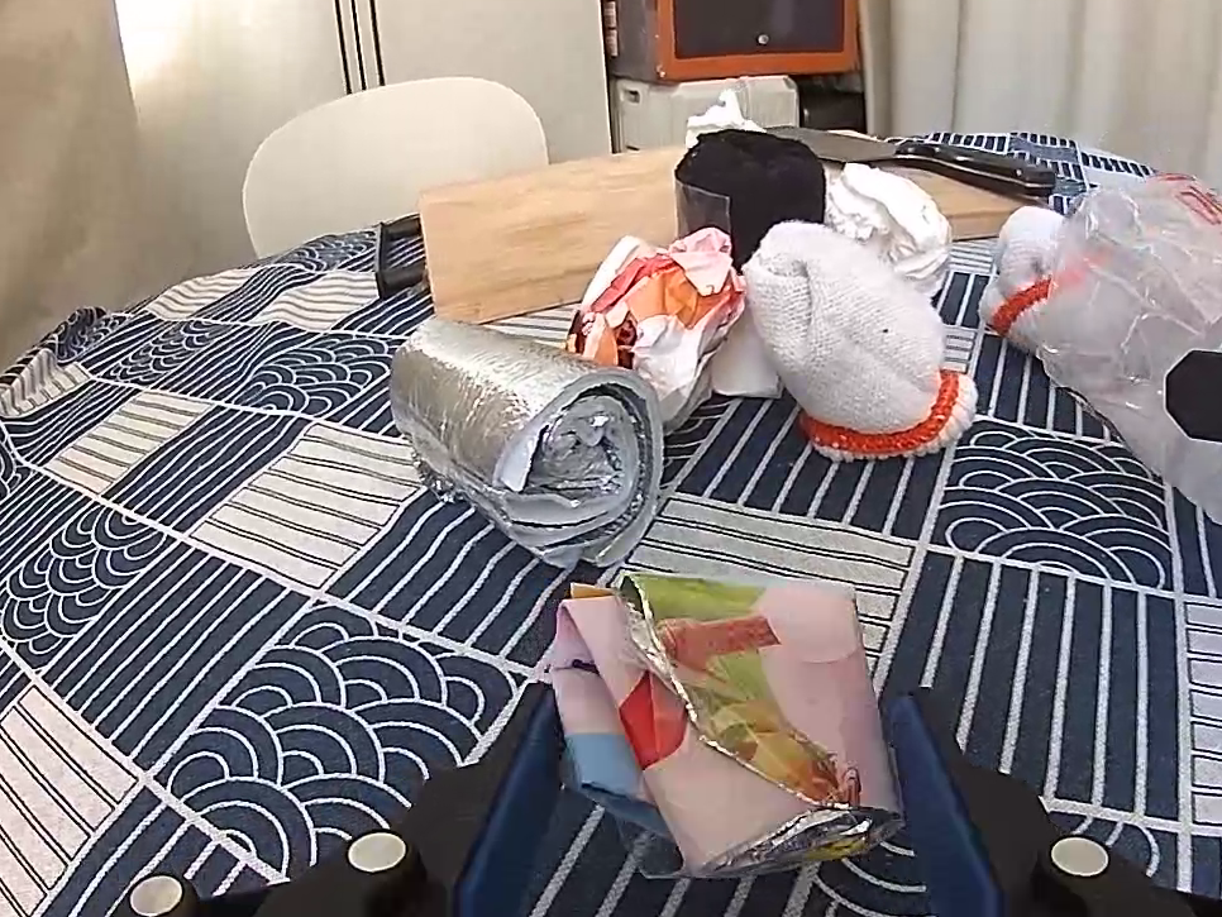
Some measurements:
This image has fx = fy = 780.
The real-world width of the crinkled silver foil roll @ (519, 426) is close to 4.3 cm.
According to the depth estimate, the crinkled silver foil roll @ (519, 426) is 16.5 cm from the camera.
